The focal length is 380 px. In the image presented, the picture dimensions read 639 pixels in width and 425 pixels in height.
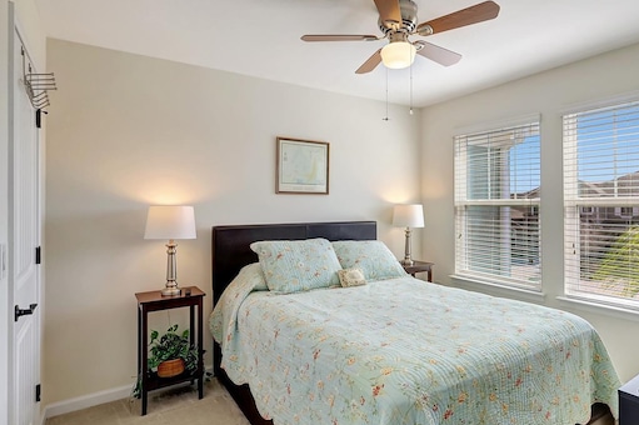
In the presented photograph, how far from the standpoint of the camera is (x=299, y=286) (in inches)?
111

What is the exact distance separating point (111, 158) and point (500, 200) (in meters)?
3.40

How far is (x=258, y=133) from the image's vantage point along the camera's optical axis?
136 inches

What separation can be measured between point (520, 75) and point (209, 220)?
3013 millimetres

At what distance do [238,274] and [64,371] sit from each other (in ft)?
4.33

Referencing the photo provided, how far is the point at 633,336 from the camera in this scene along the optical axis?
2517 millimetres

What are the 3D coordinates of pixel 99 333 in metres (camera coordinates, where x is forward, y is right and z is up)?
(2.88, -1.59, -0.88)

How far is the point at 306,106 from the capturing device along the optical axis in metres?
3.70

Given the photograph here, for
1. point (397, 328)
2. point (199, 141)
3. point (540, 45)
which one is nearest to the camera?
point (397, 328)

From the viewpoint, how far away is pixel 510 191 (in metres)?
3.50

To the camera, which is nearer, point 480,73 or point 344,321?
point 344,321

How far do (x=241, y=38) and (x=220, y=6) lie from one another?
0.40 metres

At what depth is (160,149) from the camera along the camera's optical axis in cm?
307

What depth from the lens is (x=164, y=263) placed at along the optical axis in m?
3.08

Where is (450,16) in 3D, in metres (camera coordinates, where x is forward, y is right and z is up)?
(1.87, 0.67, 1.00)

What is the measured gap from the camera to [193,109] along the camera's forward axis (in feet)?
10.5

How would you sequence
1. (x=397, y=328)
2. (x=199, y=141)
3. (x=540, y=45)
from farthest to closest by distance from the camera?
(x=199, y=141), (x=540, y=45), (x=397, y=328)

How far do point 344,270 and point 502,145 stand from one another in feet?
6.61

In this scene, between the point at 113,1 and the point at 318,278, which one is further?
the point at 318,278

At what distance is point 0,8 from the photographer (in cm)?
146

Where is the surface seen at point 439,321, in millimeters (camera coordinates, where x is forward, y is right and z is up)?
(2061, 680, -617)

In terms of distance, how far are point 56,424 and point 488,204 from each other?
3892mm
